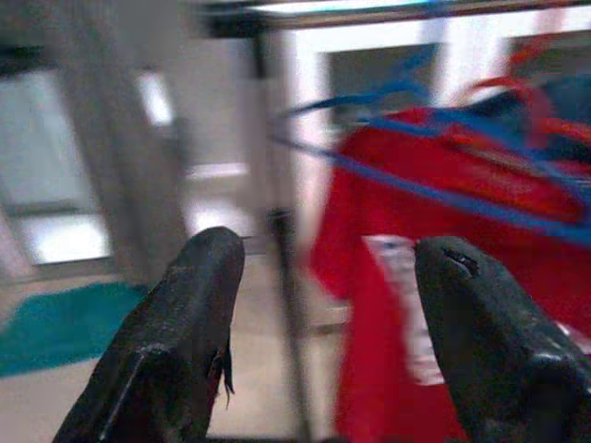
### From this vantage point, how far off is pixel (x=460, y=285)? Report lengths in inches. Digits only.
3.0

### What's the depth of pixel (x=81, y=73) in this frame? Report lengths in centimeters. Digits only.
89.1

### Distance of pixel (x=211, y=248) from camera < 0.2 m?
yes

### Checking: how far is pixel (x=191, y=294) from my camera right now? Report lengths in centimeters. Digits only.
6.9

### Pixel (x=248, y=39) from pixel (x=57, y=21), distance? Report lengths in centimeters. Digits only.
81.7

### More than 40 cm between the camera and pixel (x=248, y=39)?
no

